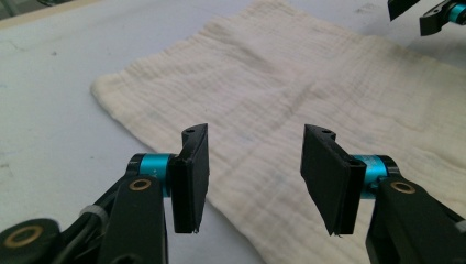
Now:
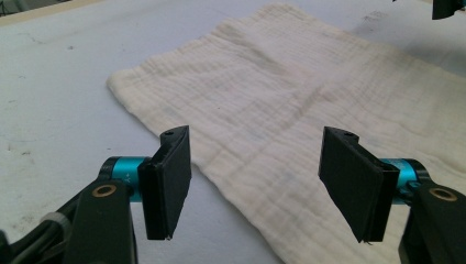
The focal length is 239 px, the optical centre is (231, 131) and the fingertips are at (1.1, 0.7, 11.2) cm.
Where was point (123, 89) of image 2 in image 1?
[107, 94]
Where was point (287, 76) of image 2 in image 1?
[277, 74]
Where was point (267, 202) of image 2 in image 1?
[256, 208]
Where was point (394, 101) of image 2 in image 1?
[388, 96]
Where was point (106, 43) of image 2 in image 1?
[90, 47]
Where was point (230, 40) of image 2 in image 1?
[218, 39]
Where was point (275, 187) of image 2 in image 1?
[264, 191]
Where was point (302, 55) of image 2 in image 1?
[293, 52]
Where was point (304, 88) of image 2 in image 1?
[295, 86]
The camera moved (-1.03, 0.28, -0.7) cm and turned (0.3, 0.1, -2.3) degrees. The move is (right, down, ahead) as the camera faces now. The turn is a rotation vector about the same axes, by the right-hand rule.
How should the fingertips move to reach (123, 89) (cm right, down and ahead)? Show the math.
Same point in image 1: (107, 94)
Lens distortion: small
Without the rotation = (107, 94) rotated by (-0.3, -0.1, 2.3) degrees = (108, 90)
Shift in x = 108 − 123 = -15 px
Pixels from centre = 108 − 231 = -123 px
Depth = (focal length × move right − pixels from centre × move ahead) / shift = (239 × (-1.03) − (-123) × (-0.7)) / (-15) = (-246.17 − 86.1) / (-15) = -332.27 / (-15) = 22.2 cm
Right of the camera = (x − centre x) × depth / focal length = (123 − 231) × 22.2 / 239 = -10.0 cm
Down from the camera = (y − centre y) × depth / focal length = (89 − 131) × 22.2 / 239 = -3.9 cm
Offset = (right, down, depth) − fingertips = (-10.0, -3.9, 22.2) − (1.1, 0.7, 11.2) = (-11.1, -4.6, 11.0) cm
Between the fingers? no
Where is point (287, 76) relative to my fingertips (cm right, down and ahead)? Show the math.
Same point in image 1: (277, 74)
Lens distortion: small
Without the rotation = (277, 74) rotated by (-0.3, -0.1, 2.3) degrees = (279, 77)
Shift in x = 279 − 287 = -8 px, too small to triangulate
Depth ≈ 26.3 cm
Right of the camera = (x − centre x) × depth / focal length = (287 − 231) × 26.3 / 239 = 6.2 cm
Down from the camera = (y − centre y) × depth / focal length = (76 − 131) × 26.3 / 239 = -6.1 cm
Offset = (right, down, depth) − fingertips = (6.2, -6.1, 26.3) − (1.1, 0.7, 11.2) = (5.1, -6.8, 15.1) cm
Between the fingers? no
